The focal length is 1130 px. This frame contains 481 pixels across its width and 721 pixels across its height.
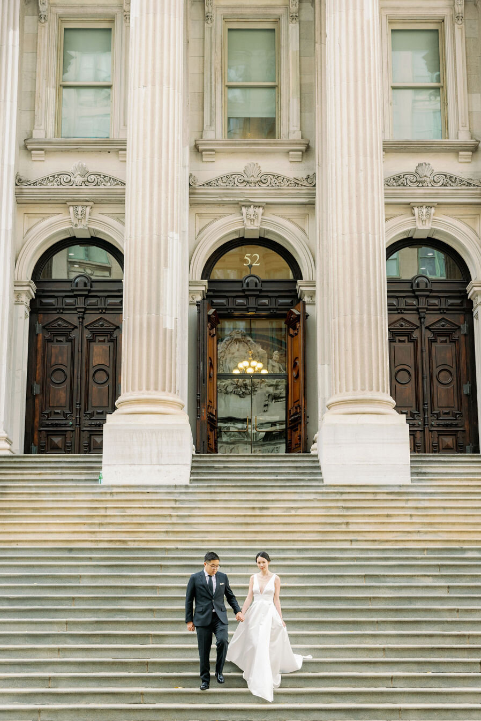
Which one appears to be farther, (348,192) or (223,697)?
(348,192)

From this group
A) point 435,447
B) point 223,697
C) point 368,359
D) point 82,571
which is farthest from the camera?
point 435,447

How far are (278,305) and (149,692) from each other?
1347 centimetres

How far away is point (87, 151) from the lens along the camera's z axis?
23303mm

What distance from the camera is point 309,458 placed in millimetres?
18612

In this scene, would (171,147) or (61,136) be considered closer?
(171,147)

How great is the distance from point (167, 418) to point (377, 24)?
7657mm

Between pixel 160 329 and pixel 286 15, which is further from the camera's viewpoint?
pixel 286 15

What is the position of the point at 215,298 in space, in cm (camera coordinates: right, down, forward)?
(-52, -128, 2340)

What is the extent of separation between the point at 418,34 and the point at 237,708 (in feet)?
57.7

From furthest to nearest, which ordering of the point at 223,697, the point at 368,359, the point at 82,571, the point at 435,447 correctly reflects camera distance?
the point at 435,447 → the point at 368,359 → the point at 82,571 → the point at 223,697

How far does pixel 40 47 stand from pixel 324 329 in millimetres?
8542

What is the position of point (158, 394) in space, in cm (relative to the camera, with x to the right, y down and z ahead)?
(-130, 54, 1792)

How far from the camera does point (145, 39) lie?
19.1m

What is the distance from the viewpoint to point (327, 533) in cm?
1542

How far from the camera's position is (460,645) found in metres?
11.7

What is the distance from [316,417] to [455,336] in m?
3.48

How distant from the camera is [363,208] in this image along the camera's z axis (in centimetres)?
1860

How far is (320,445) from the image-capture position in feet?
59.3

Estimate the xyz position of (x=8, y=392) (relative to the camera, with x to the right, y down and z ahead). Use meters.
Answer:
(-4.49, 0.62, 21.99)

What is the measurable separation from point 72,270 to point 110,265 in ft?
2.64

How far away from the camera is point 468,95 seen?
77.2 feet

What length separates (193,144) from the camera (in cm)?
2330
